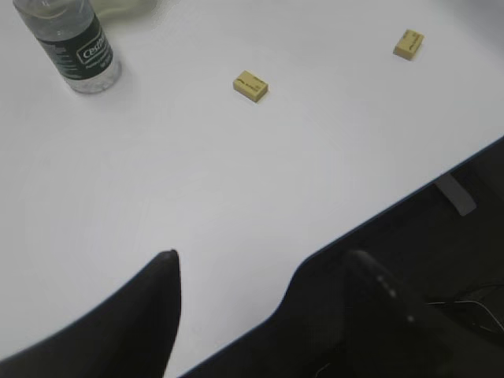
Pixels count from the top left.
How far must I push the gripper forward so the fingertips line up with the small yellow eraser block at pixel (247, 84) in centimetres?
Approx. 31.0 centimeters.

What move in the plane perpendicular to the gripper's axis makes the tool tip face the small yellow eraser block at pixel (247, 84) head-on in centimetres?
The offset is 0.9 centimeters to the left and 1.9 centimeters up.

